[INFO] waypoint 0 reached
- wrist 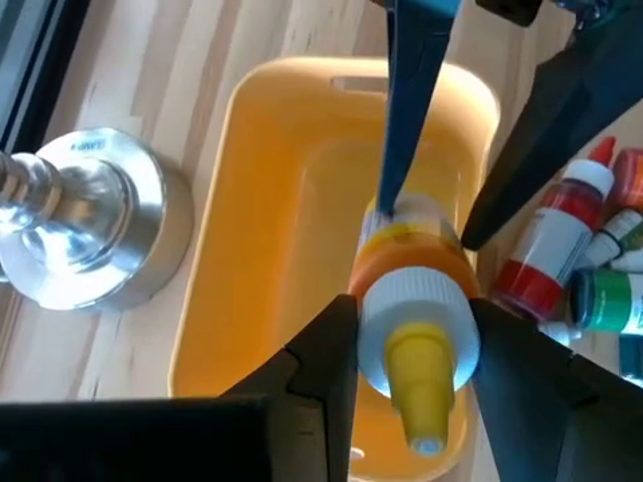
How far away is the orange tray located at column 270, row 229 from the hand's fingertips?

0.205 m

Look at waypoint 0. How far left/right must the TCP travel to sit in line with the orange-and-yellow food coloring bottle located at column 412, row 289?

Left 0.004 m

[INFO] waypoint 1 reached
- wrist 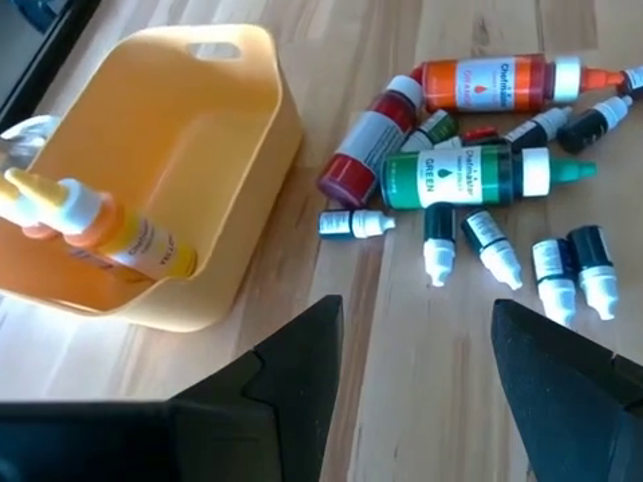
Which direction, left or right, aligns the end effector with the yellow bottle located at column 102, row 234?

Left

